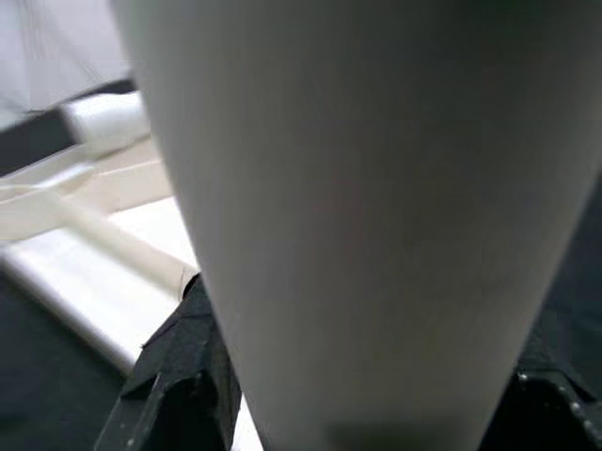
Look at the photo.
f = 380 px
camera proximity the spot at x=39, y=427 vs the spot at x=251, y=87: The spot at x=251, y=87.
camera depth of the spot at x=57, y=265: 26.3 centimeters.
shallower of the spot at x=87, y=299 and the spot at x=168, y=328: The spot at x=168, y=328.
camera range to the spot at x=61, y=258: 26.8 centimeters.
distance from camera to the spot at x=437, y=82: 4.1 centimeters.
